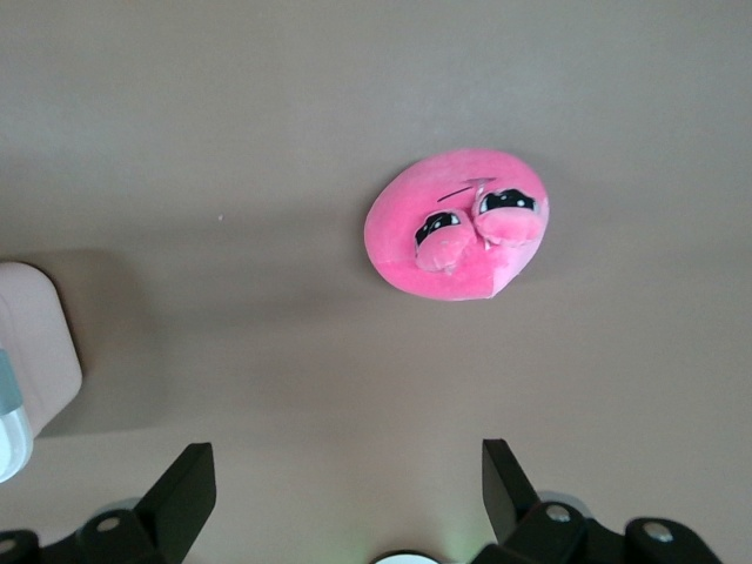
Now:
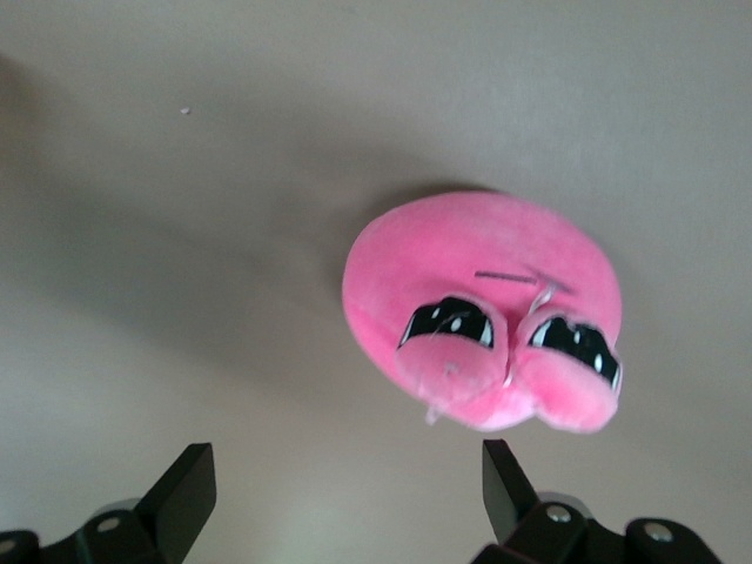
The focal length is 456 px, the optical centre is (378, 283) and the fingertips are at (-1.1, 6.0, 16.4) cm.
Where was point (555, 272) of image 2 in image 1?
[480, 175]
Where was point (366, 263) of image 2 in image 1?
[377, 235]
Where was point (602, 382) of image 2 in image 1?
[525, 209]
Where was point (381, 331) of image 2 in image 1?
[405, 265]
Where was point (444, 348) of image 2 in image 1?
[436, 237]
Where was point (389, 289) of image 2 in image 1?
[397, 238]
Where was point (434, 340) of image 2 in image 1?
[429, 237]
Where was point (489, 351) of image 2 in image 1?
[459, 225]
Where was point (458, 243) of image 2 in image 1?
[420, 192]
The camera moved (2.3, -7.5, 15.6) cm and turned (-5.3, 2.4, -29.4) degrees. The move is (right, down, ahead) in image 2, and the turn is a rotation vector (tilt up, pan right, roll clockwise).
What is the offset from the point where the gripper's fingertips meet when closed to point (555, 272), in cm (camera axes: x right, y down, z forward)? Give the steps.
In image 1: (480, 175)
Lens distortion: small
Without the rotation = (480, 175) rotated by (5.3, -2.4, 29.4) degrees = (514, 193)
Disparity in y = 193 - 272 = -79 px
Pixels from centre = 193 - 283 = -90 px
Depth = (focal length * move down - pixels from centre * move ahead) / disparity = (456 * (-7.5) - (-90) * 15.6) / (-79) = (-3420 - (-1404)) / (-79) = -2016 / (-79) = 25.5 cm
Right of the camera = (x - centre x) * depth / focal length = (555 - 378) * 25.5 / 456 = 9.9 cm
Down from the camera = (y - centre y) * depth / focal length = (272 - 283) * 25.5 / 456 = -0.6 cm
From the fingertips = (right, down, depth) - fingertips = (9.9, -0.6, 25.5) - (-1.1, 6.0, 16.4) = (11.0, -6.6, 9.1) cm
Between the fingers? no
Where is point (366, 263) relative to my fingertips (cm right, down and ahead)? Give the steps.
In image 1: (377, 235)
Lens distortion: small
Without the rotation = (377, 235) rotated by (5.3, -2.4, 29.4) degrees = (393, 195)
Disparity in y = 195 - 263 = -68 px
Pixels from centre = 195 - 283 = -88 px
Depth = (focal length * move down - pixels from centre * move ahead) / disparity = (456 * (-7.5) - (-88) * 15.6) / (-68) = (-3420 - (-1372.8)) / (-68) = -2047.2 / (-68) = 30.1 cm
Right of the camera = (x - centre x) * depth / focal length = (366 - 378) * 30.1 / 456 = -0.8 cm
Down from the camera = (y - centre y) * depth / focal length = (263 - 283) * 30.1 / 456 = -1.3 cm
From the fingertips = (right, down, depth) - fingertips = (-0.8, -1.3, 30.1) - (-1.1, 6.0, 16.4) = (0.3, -7.3, 13.7) cm
Between the fingers? no
